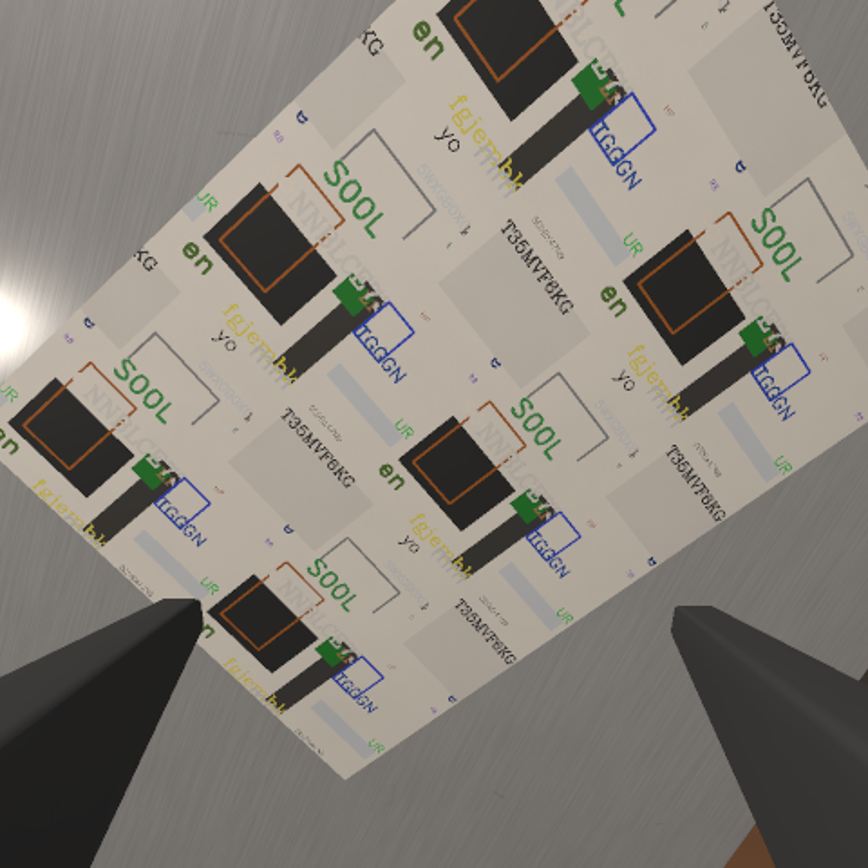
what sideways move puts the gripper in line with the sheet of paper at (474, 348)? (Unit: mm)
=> Right: 13 millimeters
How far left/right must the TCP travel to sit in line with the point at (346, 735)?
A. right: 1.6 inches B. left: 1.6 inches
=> B
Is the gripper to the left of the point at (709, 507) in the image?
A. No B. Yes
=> B
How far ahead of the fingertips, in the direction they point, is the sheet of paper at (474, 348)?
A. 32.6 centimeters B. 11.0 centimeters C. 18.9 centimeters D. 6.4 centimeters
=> B
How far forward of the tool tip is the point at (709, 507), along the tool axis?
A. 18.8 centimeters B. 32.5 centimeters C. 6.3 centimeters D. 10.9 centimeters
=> D
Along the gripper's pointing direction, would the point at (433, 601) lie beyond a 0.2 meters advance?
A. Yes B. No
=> B
